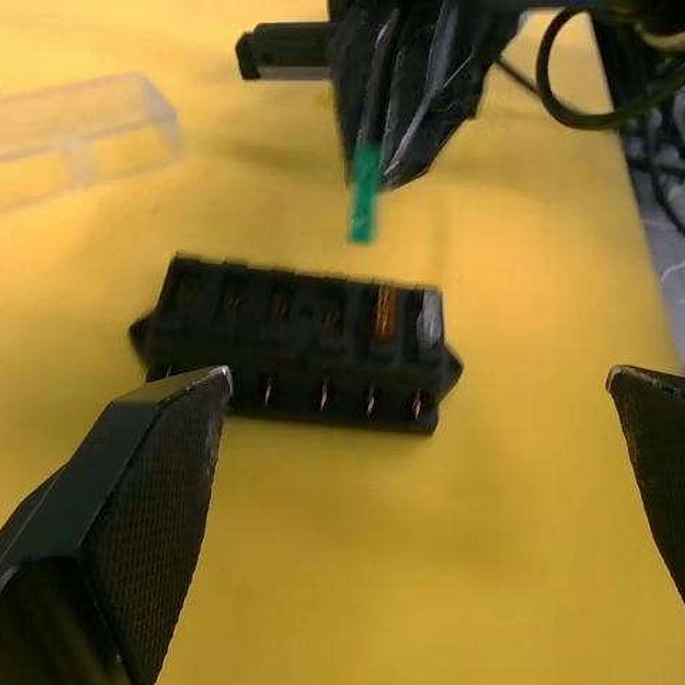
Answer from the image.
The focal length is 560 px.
### How much distance separates the camera from the black fuse box?
a: 3.7 centimetres b: 16.3 centimetres c: 7.7 centimetres d: 1.7 centimetres
b

### Tell me if the black fuse box would slide into a 3 centimetres opening without touching the sides.
a: Yes b: No
b

### Along its longest axis, how long is the black fuse box?
a: 15.9 centimetres b: 10.9 centimetres
b

